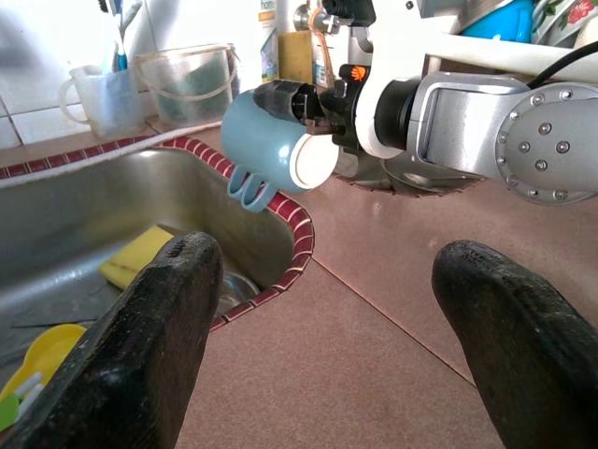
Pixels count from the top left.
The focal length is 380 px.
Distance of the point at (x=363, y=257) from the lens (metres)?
about 0.275 metres
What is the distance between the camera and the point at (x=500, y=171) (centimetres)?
about 20.4 centimetres
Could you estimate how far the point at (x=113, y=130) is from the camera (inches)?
about 18.5 inches
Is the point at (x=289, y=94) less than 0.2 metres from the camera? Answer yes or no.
no
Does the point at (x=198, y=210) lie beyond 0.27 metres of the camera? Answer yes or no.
yes
